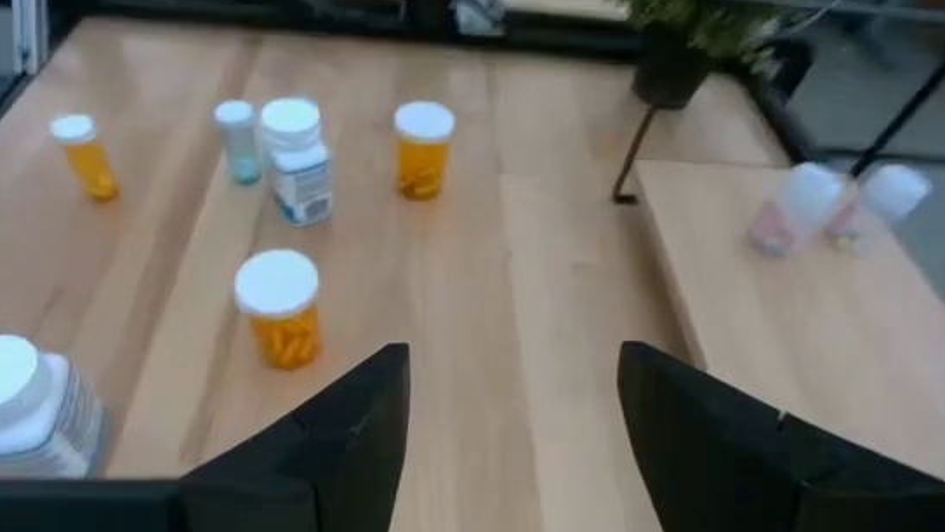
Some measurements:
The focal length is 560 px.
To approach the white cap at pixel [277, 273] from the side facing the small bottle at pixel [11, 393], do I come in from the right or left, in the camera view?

Left.

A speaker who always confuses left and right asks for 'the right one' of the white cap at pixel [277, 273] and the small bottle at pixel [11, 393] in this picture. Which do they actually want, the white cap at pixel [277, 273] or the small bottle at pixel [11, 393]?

The small bottle.

